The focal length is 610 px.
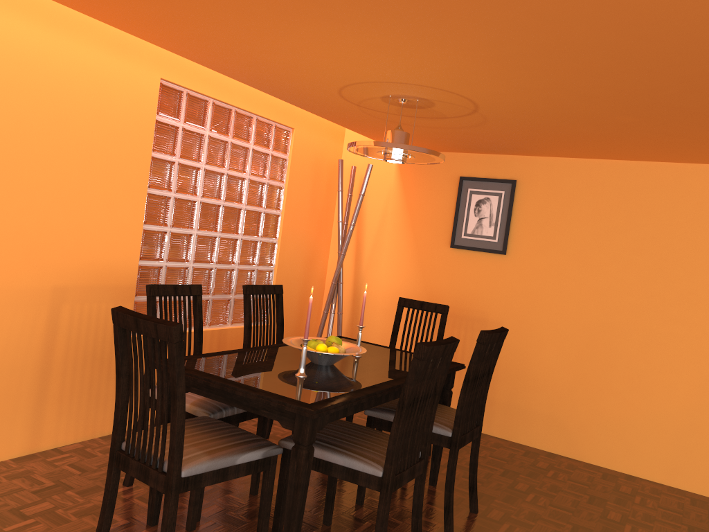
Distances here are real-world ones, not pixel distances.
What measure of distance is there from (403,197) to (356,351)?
188 centimetres

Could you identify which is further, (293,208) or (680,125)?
(293,208)

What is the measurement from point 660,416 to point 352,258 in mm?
2122

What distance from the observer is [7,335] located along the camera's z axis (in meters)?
2.44

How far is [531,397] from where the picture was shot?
364 centimetres

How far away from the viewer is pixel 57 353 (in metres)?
2.64

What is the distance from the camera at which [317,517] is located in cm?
237

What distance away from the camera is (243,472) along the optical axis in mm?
1850

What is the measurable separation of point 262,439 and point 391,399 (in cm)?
55

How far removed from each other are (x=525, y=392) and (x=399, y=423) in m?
2.04

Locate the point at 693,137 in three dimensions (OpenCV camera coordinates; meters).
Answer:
(1.48, -0.56, 2.68)

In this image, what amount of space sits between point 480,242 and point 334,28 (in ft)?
7.16

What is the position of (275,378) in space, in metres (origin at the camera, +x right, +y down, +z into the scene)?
(-0.27, 0.38, 2.09)

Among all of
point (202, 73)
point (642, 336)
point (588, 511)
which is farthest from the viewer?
point (642, 336)

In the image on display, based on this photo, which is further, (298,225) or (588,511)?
(298,225)

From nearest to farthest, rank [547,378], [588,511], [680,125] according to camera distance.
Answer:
[680,125], [588,511], [547,378]

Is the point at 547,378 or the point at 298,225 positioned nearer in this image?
the point at 547,378

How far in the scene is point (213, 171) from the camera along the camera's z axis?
10.9 ft

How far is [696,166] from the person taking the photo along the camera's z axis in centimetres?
325

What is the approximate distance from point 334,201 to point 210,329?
1392mm

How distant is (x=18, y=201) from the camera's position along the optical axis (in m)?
2.40

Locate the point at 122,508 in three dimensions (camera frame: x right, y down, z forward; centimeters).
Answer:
(-84, 88, 223)

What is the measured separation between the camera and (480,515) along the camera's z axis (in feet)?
8.46
